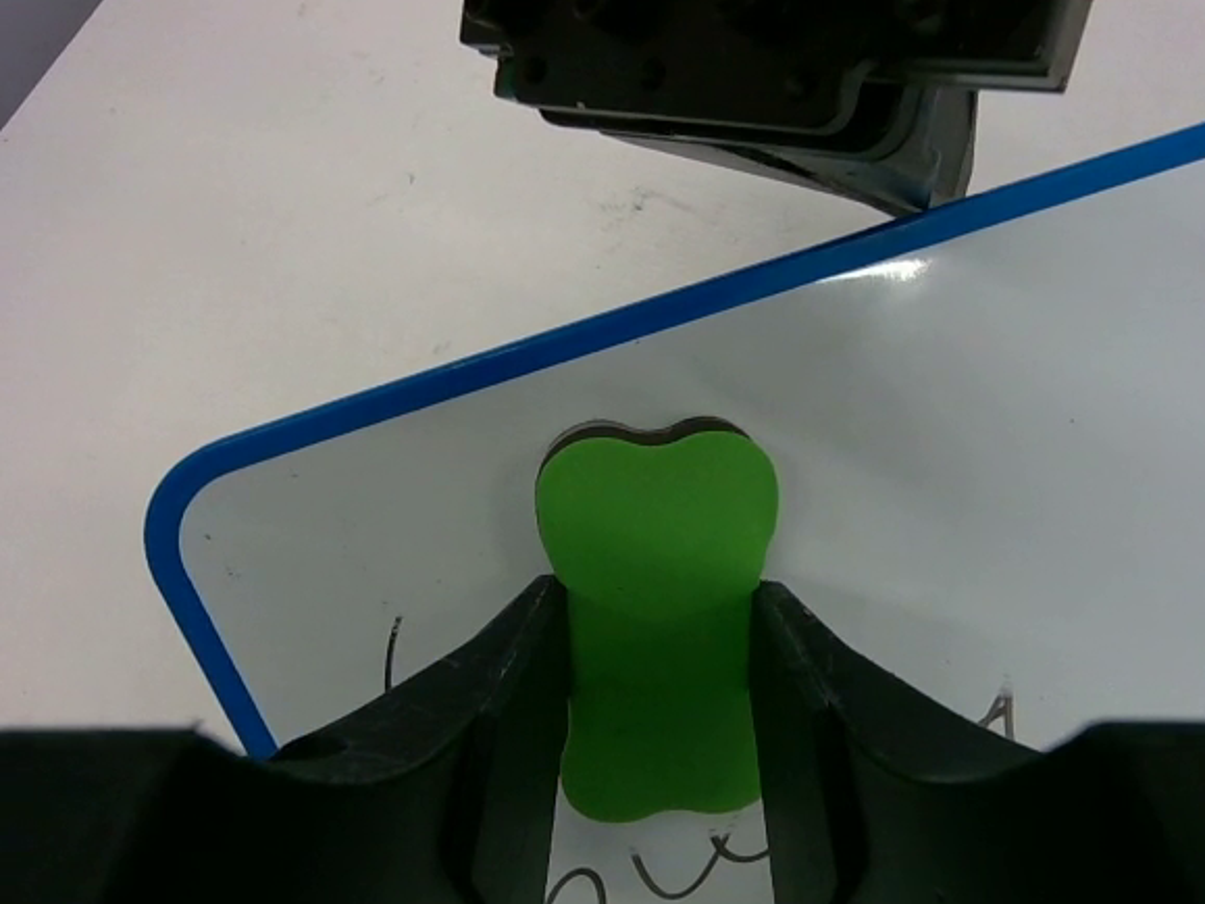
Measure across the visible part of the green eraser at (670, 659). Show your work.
True size: about 6.7 cm
Edge pixels: (651, 431), (683, 811)
Apparent size = sqrt((683 - 651)^2 + (811 - 431)^2) = 381 px
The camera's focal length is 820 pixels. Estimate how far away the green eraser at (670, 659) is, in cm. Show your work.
Distance from the camera = focal length * true size / apparent size = 820 * 6.7 / 381 = 14.4 cm
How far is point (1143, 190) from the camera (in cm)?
14.8
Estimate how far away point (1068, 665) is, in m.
0.17
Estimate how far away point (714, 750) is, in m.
0.14
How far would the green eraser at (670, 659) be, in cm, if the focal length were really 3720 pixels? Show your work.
Distance from the camera = focal length * true size / apparent size = 3720 * 6.7 / 381 = 65.4 cm
